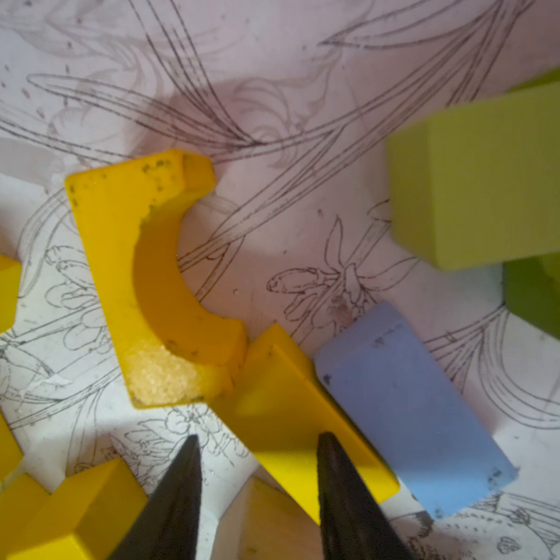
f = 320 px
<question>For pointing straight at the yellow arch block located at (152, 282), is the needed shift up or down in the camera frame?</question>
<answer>In this camera frame, the fingers aim at the yellow arch block located at (152, 282) once they move up.</answer>
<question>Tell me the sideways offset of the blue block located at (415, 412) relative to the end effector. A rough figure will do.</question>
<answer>Lining my fingers up with the blue block located at (415, 412) takes a sideways move of 0.04 m to the right.</answer>
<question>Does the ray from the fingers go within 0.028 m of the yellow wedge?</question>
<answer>Yes</answer>
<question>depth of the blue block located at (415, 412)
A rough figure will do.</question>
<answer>The distance from the camera to the blue block located at (415, 412) comes out to 0.09 m.</answer>
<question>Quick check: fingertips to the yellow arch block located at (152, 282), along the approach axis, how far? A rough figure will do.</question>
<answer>The forward offset of the yellow arch block located at (152, 282) from the gripper's fingertips along the gripper's pointing direction is 0.01 m.</answer>
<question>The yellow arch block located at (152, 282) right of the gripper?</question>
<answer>No</answer>
